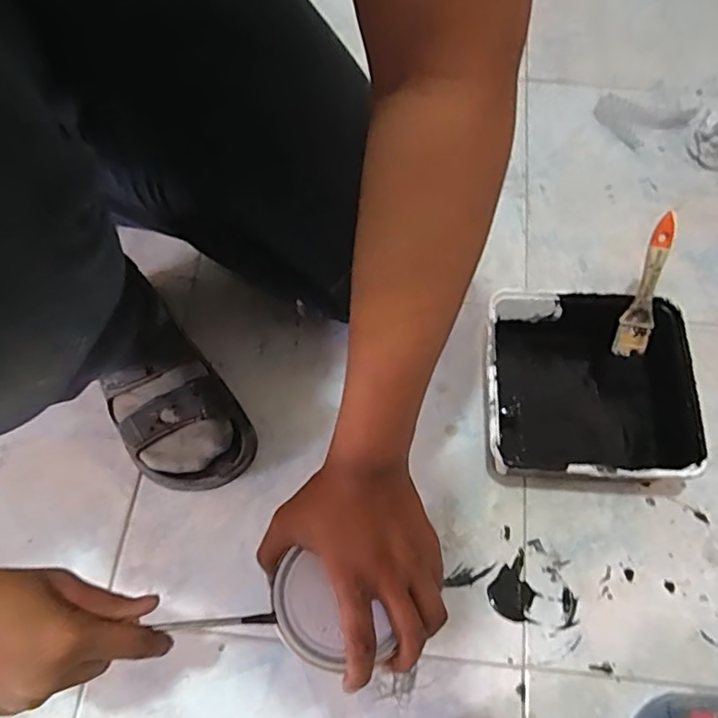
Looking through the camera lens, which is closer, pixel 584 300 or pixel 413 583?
pixel 413 583

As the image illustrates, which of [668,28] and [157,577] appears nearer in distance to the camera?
[157,577]

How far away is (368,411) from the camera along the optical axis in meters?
0.401

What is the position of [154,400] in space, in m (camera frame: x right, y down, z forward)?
(-0.199, 0.046, 0.565)

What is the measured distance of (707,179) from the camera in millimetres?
771

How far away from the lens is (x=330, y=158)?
22.37 inches

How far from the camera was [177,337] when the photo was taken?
1.926ft

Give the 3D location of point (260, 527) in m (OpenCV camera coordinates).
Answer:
(-0.099, 0.171, 0.559)

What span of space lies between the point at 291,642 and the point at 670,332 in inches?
18.50

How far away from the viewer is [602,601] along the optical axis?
20.23 inches

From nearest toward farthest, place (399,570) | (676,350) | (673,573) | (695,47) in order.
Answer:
(399,570)
(673,573)
(676,350)
(695,47)

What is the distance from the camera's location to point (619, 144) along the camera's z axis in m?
0.807

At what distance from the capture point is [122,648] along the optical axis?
0.340m

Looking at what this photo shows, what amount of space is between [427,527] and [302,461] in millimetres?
204

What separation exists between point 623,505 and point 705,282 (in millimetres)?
314

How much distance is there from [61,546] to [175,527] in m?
0.109

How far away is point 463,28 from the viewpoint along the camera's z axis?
11.38 inches

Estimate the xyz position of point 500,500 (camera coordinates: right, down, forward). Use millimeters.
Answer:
(141, 146, 568)

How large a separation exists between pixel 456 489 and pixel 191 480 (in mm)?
262

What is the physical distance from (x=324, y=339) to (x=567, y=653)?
40.3cm

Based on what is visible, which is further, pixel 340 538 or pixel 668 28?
pixel 668 28

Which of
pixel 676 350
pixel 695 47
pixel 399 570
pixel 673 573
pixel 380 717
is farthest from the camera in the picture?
pixel 695 47

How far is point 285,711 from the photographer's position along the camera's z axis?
47.5 centimetres
